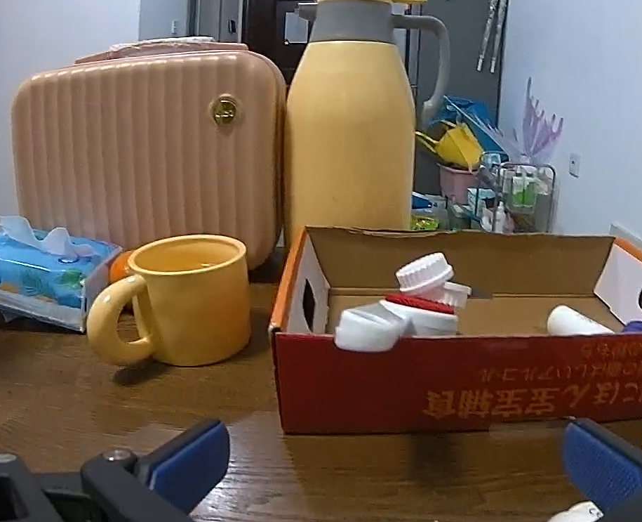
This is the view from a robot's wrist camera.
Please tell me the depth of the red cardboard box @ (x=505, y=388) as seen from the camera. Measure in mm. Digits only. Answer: 292
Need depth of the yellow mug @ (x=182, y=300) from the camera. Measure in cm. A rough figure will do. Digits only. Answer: 37
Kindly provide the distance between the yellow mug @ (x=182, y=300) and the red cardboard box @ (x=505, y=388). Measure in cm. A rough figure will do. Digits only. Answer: 23
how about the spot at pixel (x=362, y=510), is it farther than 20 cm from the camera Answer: Yes
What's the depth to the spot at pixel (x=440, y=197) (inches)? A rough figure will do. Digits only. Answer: 117
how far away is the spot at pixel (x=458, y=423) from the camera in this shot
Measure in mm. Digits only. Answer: 303
